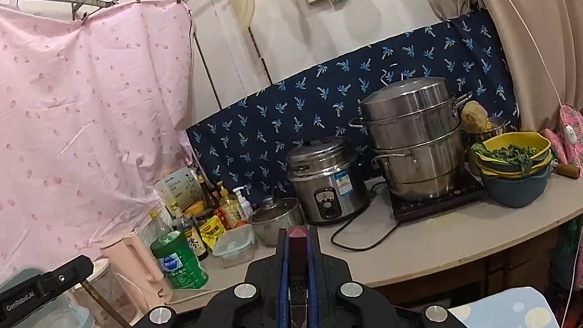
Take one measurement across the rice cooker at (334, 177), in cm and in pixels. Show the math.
Real span ≈ 22.0 cm
Edge pixels: (295, 189), (359, 171)
Apparent span = √((359 − 295)² + (189 − 171)²) = 66 px
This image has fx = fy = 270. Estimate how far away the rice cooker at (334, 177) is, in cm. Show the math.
Distance from the camera = focal length × real span ÷ apparent span = 270 × 22.0 ÷ 66 = 90.0 cm
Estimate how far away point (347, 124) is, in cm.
105.5
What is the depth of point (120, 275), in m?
0.57
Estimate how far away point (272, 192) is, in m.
1.31
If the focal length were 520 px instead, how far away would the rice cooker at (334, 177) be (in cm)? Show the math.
Distance from the camera = focal length × real span ÷ apparent span = 520 × 22.0 ÷ 66 = 173.3 cm
